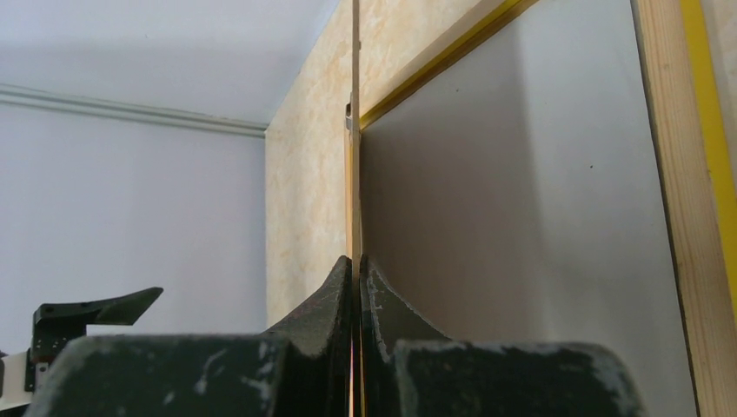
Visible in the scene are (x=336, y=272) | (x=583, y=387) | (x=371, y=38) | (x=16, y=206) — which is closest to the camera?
(x=583, y=387)

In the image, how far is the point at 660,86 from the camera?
0.16 meters

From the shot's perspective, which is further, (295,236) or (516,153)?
(295,236)

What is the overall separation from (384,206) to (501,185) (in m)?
0.16

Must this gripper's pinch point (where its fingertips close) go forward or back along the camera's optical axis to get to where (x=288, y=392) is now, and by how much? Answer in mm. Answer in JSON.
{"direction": "back", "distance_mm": 112}

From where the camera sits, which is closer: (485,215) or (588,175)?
(588,175)

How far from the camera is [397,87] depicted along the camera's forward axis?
36.3 cm

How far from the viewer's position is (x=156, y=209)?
83.2 cm

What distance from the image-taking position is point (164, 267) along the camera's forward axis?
0.81 meters

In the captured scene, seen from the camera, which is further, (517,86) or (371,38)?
(371,38)

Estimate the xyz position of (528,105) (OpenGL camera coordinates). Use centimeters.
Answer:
(10.3, 6.8, -24.0)

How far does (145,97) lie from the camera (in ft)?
2.71

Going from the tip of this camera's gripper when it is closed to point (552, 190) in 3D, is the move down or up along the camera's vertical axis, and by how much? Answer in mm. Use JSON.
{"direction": "up", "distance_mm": 33}

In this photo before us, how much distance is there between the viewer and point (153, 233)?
820mm

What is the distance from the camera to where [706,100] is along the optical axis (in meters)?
0.15

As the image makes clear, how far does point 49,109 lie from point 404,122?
83.7 cm

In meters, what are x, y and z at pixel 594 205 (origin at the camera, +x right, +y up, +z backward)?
(0.121, 0.003, -0.199)

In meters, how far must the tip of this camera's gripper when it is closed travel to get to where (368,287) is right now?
0.04

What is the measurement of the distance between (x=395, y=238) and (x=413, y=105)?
0.13 meters

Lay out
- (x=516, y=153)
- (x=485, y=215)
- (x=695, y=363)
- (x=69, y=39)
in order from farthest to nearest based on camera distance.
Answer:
1. (x=69, y=39)
2. (x=485, y=215)
3. (x=516, y=153)
4. (x=695, y=363)

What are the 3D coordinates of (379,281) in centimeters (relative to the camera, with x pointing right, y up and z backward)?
(0.3, -2.1, -11.3)

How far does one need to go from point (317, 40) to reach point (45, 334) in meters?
0.54

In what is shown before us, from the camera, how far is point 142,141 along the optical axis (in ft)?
2.79

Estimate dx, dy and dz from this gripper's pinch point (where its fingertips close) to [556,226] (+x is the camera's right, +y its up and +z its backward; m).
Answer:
(0.114, 0.012, -0.070)

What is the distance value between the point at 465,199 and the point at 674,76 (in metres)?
0.15

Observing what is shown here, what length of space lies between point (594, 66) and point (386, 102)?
0.712 ft

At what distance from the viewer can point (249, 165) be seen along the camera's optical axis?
3.117 feet
